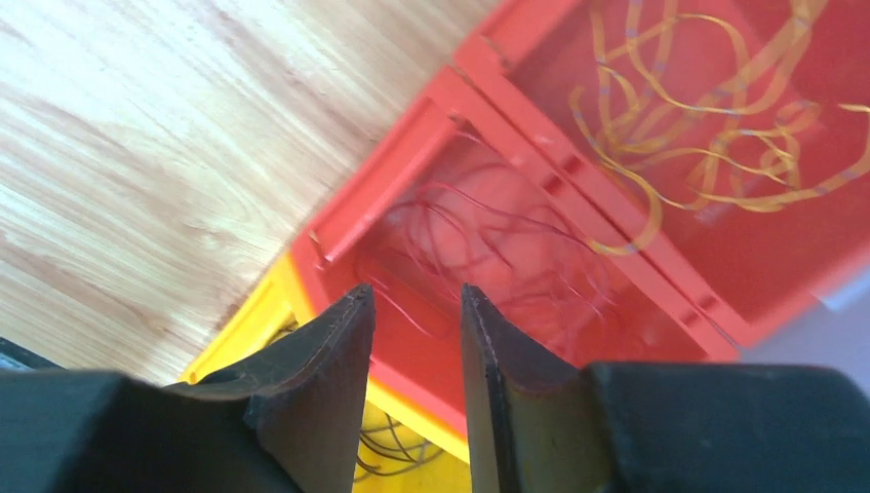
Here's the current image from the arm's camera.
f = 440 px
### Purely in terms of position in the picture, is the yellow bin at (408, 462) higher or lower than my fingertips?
lower

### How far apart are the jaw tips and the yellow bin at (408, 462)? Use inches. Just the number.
8.8

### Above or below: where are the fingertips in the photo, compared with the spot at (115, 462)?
above

